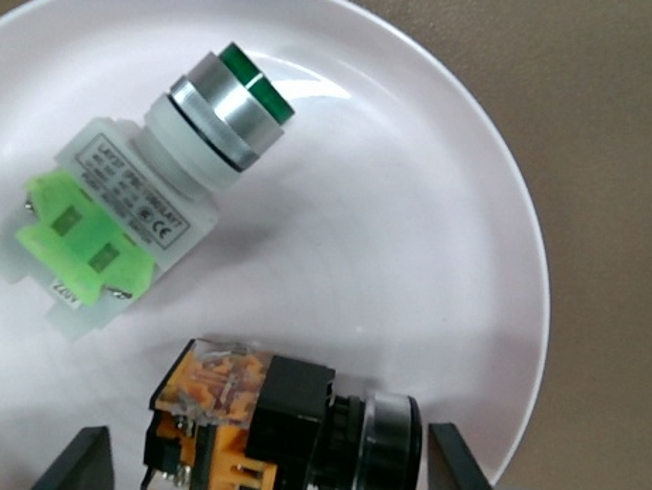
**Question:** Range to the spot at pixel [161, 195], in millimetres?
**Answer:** approx. 125 millimetres

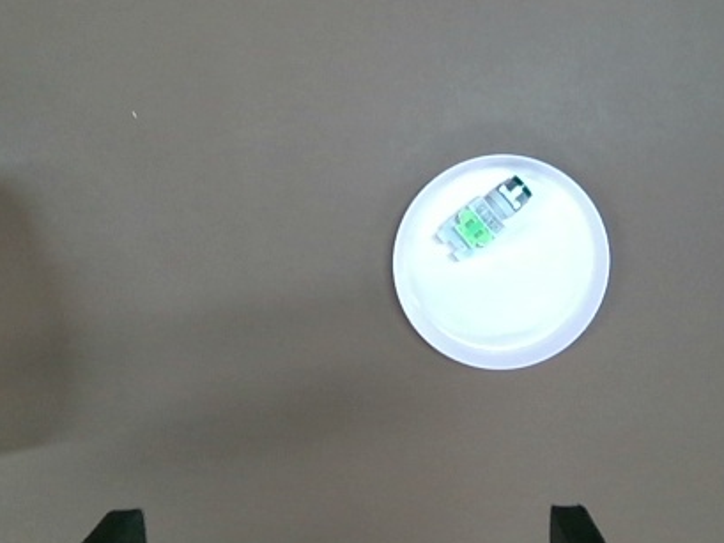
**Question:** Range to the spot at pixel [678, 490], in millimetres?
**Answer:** approx. 606 millimetres

